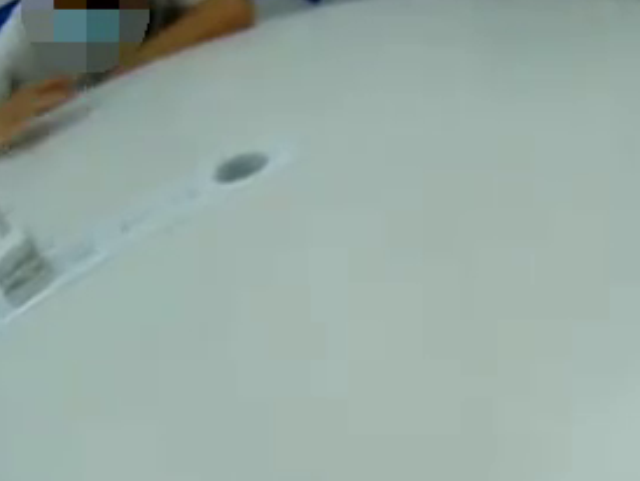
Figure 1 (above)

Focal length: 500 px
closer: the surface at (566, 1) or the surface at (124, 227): the surface at (124, 227)
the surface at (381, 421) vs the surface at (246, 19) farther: the surface at (246, 19)
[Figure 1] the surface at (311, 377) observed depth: 19 centimeters
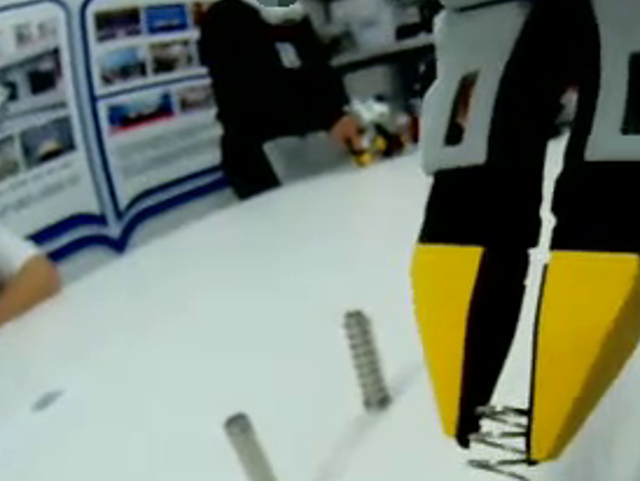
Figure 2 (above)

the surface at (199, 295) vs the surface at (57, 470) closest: the surface at (57, 470)
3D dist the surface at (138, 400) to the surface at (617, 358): 36 centimeters
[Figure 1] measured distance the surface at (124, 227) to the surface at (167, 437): 19 centimeters
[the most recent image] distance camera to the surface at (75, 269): 208 centimeters
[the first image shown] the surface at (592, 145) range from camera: 31 centimeters
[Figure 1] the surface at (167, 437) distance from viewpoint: 19 centimeters
